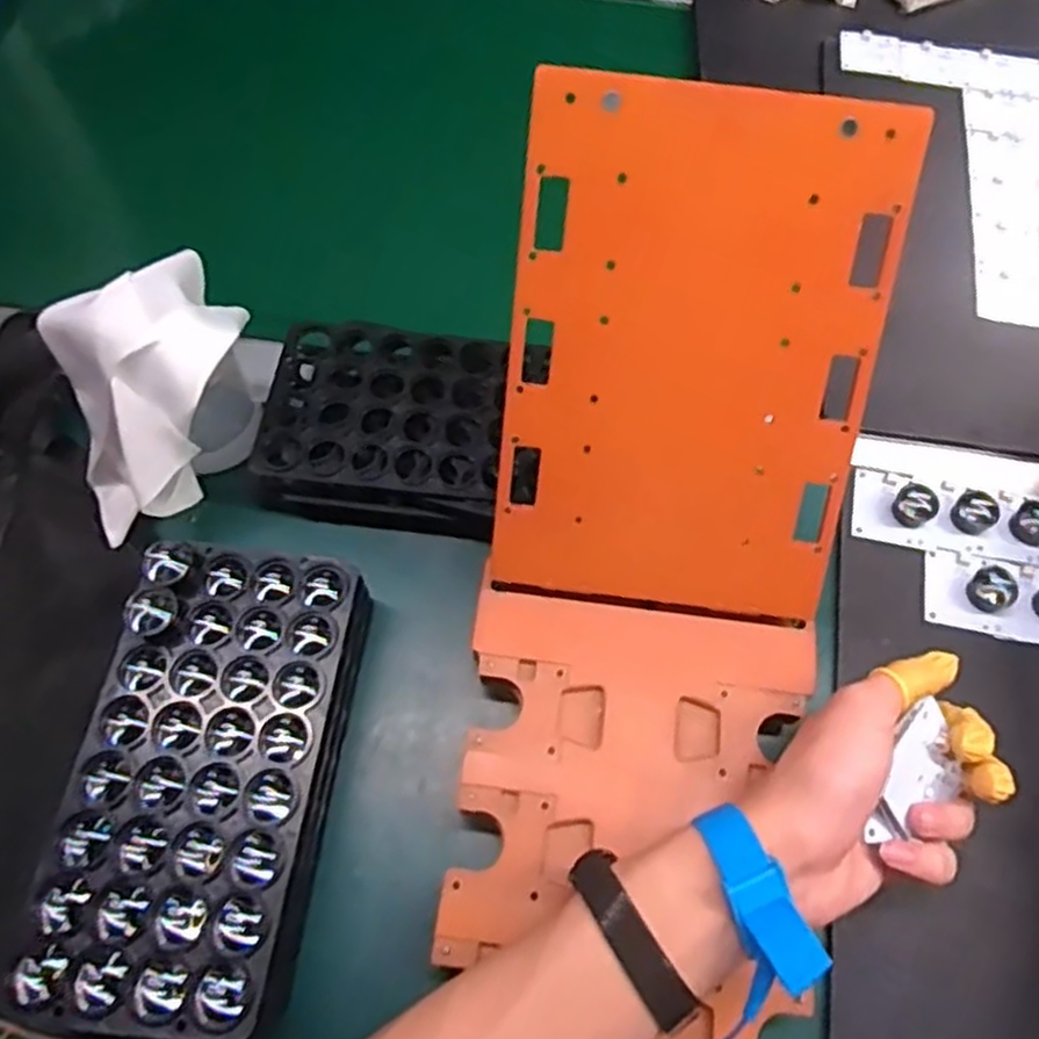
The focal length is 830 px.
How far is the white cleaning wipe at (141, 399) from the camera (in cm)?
42.3
